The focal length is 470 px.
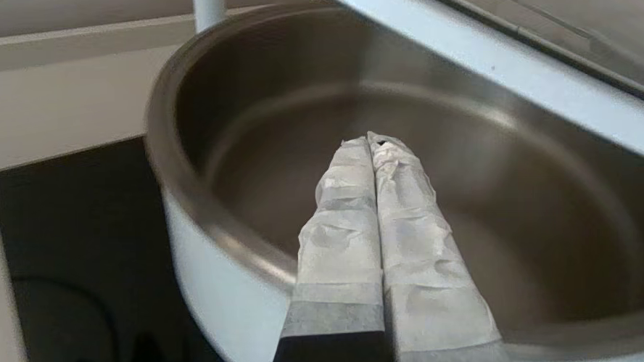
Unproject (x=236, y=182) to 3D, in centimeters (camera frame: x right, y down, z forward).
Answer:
(-6.0, 0.1, 32.7)

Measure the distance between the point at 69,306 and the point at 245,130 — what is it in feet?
0.53

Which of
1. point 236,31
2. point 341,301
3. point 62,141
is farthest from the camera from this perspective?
point 62,141

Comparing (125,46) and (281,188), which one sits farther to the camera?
(125,46)

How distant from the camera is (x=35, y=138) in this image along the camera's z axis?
14.70 inches

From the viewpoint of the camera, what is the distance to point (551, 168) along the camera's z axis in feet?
1.10

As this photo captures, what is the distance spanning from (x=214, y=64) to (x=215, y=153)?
0.06 meters

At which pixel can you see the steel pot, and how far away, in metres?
(230, 289), 0.193 metres

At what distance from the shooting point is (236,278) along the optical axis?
0.18m

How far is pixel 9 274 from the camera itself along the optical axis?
27.6 cm

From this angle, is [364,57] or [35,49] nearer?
[364,57]

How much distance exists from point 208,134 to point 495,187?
0.699ft

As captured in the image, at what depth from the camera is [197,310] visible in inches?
9.48

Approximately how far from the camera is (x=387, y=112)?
15.26 inches

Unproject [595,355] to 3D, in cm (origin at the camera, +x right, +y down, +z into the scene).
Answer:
(9.0, 5.8, 15.1)

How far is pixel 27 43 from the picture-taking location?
46.6cm

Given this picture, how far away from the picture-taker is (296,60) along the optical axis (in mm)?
358

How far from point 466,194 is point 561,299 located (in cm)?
10.4
